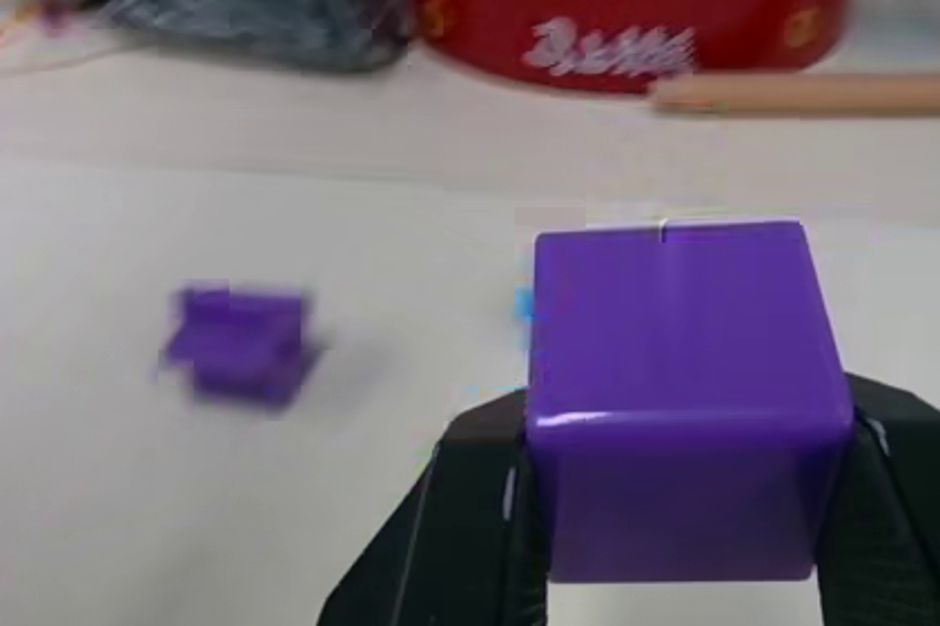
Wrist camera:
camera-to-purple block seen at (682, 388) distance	78 millimeters.
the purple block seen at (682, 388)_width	29 millimeters.
